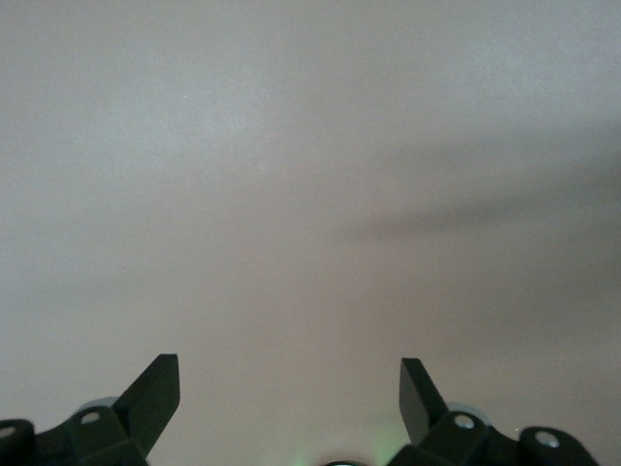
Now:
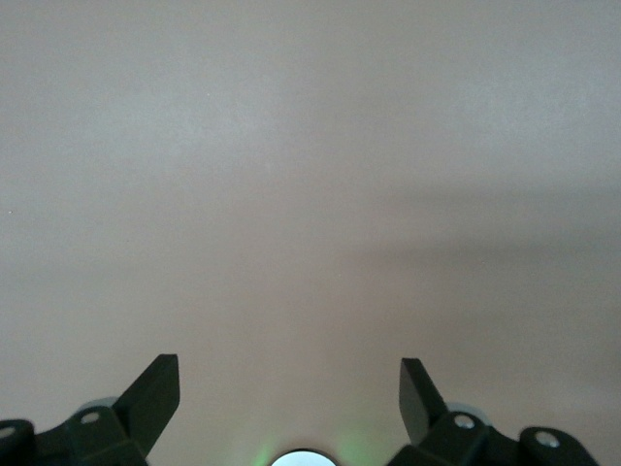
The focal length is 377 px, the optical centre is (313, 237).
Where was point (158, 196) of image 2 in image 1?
[148, 215]
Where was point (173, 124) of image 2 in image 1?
[152, 135]
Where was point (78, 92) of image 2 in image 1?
[44, 113]
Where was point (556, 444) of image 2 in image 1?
on the gripper
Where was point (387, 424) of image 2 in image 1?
hidden
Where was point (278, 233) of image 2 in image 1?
[283, 239]
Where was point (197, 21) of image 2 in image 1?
[161, 15]
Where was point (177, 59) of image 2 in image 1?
[145, 62]
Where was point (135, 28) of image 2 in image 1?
[94, 33]
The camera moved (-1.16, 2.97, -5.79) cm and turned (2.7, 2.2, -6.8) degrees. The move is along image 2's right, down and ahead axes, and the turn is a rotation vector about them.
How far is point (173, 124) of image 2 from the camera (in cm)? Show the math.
In image 1: (152, 135)
Lens distortion: small
Without the rotation = (152, 135) rotated by (-2.7, -2.2, 6.8) degrees = (149, 133)
Parallax in x = 149 - 173 = -24 px
Pixels from centre = 149 - 313 = -164 px
Depth = (focal length · move right - pixels from centre · move ahead) / parallax = (377 · (-1.16) - (-164) · (-5.79)) / (-24) = (-437.32 - 949.56) / (-24) = -1386.88 / (-24) = 57.8 cm
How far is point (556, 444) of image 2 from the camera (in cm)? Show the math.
In image 1: it moves with the camera, so can't triangulate
Estimated depth ≈ 9.5 cm
